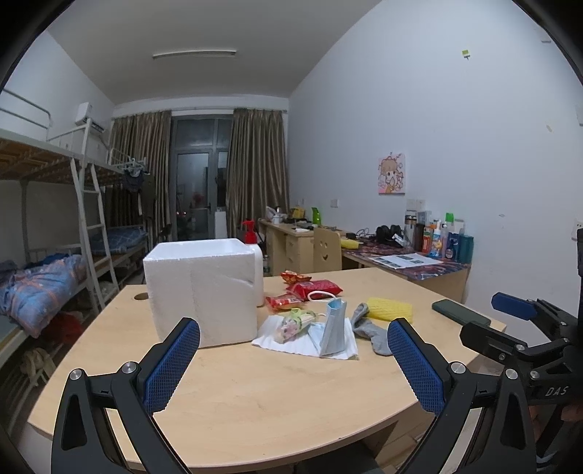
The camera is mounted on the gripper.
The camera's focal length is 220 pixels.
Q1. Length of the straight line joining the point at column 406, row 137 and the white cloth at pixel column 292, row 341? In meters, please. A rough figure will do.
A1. 1.55 meters

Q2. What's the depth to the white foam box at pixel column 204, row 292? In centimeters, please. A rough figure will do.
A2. 32 centimeters

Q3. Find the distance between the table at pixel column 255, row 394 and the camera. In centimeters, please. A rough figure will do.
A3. 25 centimeters

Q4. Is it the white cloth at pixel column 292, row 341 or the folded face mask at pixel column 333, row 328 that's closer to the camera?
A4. The folded face mask

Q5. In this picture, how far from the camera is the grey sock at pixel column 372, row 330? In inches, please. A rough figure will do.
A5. 14 inches

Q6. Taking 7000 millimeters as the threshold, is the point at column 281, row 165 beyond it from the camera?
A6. No

